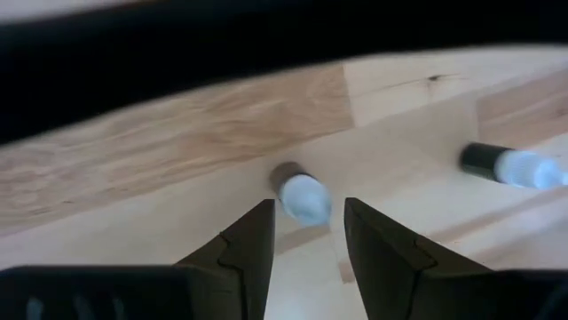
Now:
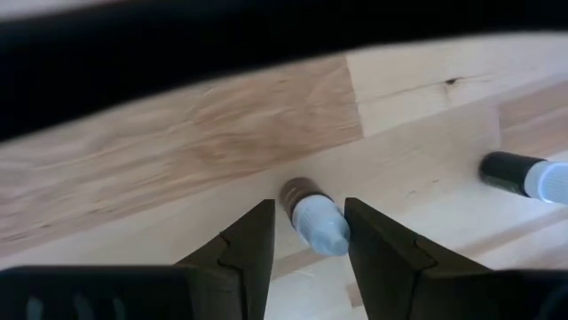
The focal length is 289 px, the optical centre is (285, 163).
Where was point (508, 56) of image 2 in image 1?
[485, 56]
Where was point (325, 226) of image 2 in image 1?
[319, 200]
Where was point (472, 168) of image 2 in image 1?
[453, 157]
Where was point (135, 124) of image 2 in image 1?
[150, 110]
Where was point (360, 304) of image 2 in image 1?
[352, 282]
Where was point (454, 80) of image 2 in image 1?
[437, 77]
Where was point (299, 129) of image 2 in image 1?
[297, 118]
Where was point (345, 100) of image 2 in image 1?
[338, 92]
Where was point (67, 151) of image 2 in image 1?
[89, 134]
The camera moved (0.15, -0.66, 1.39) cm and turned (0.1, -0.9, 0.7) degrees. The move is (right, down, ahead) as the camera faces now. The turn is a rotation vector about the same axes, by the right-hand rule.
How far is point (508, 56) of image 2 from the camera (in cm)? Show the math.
In image 1: (485, 56)
Lens distortion: small
Without the rotation = (485, 56) rotated by (-0.1, 0.9, -0.7) degrees = (490, 53)
Disparity in x = 490 - 508 = -18 px
Pixels from centre = 490 - 285 = 205 px
Depth = (focal length * move right - pixels from centre * move ahead) / disparity = (289 * 0.15 - 205 * 1.39) / (-18) = (43.35 - 284.95) / (-18) = -241.6 / (-18) = 13.4 cm
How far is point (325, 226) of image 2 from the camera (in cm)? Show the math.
In image 1: (319, 200)
Lens distortion: small
Without the rotation = (319, 200) rotated by (-0.1, 0.9, -0.7) degrees = (324, 200)
Disparity in y = 200 - 226 = -26 px
Pixels from centre = 200 - 163 = 37 px
Depth = (focal length * move down - pixels from centre * move ahead) / disparity = (289 * (-0.66) - 37 * 1.39) / (-26) = (-190.74 - 51.43) / (-26) = -242.17 / (-26) = 9.3 cm
